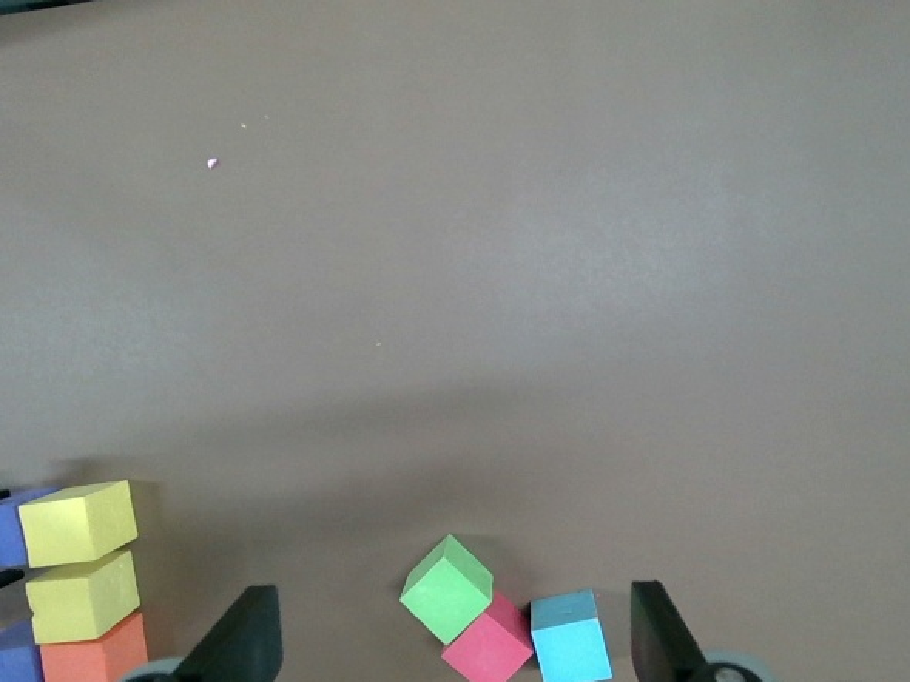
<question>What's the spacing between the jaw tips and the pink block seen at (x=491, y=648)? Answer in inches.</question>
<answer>The gap is 16 inches.</answer>
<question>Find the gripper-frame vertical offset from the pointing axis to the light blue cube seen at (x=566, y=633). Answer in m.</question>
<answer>The gripper's vertical error to the light blue cube seen at (x=566, y=633), expressed in its own frame, is 0.21 metres down.</answer>
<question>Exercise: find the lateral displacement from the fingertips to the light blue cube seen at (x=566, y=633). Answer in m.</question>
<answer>Roughly 0.08 metres to the right for the light blue cube seen at (x=566, y=633).</answer>
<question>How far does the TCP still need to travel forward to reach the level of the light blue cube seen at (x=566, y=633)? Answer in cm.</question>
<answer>34 centimetres along the approach axis.</answer>
